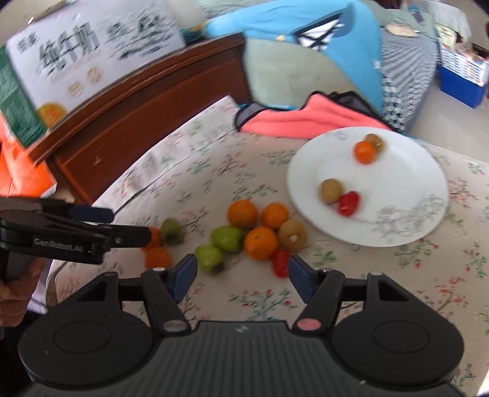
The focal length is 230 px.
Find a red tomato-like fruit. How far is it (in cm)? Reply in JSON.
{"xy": [348, 203], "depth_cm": 21.1}
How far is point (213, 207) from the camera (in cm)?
28.7
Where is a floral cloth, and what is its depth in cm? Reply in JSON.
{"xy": [207, 165], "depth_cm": 35.7}
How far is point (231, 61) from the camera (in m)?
0.437
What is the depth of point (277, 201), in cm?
26.7
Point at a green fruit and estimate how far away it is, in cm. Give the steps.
Location: (226, 237)
Endpoints: (210, 238), (242, 240)
Apparent size = √((242 − 210)² + (240 − 238)²) = 32 px
Physical size ≈ 3.3 cm
Depth = focal length × physical size ÷ apparent size = 230 × 3.3 ÷ 32 = 23.7 cm
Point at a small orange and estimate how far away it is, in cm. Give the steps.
Location: (260, 243)
Endpoints: (250, 257), (271, 229)
Apparent size = √((271 − 250)² + (257 − 229)²) = 35 px
Physical size ≈ 3.3 cm
Depth = focal length × physical size ÷ apparent size = 230 × 3.3 ÷ 35 = 21.7 cm
